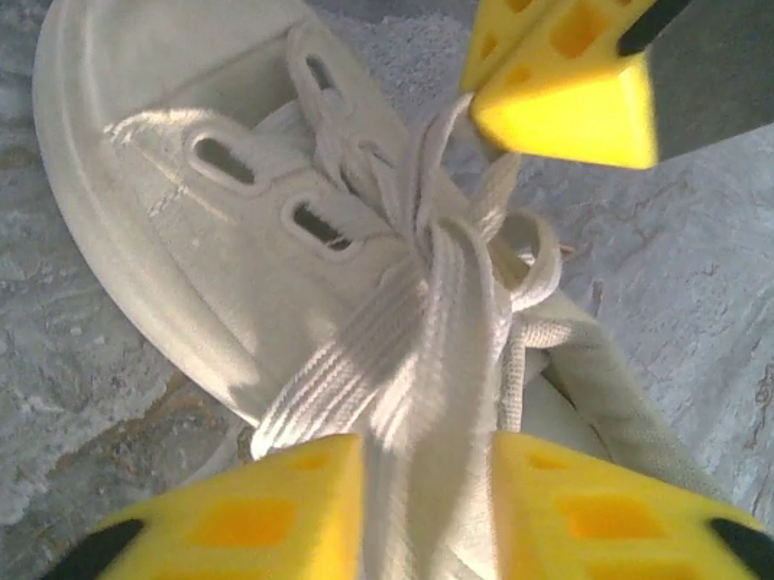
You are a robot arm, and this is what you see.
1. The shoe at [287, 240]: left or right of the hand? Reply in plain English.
Left, that's it.
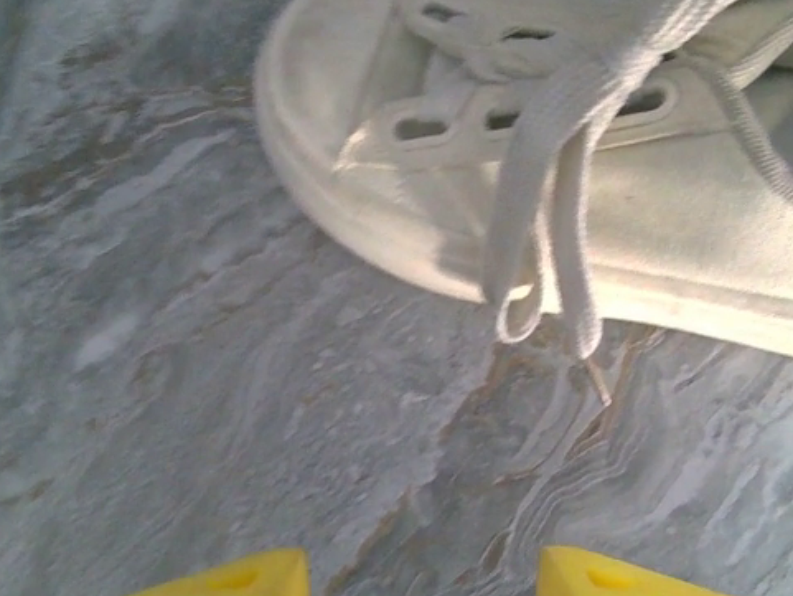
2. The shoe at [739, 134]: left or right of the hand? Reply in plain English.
Right, that's it.
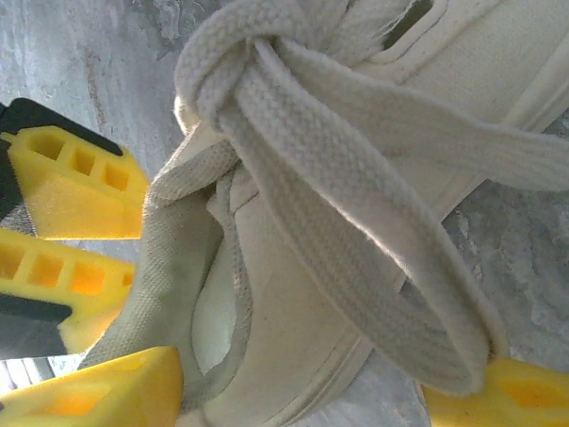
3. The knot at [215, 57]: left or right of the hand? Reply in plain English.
Left, that's it.
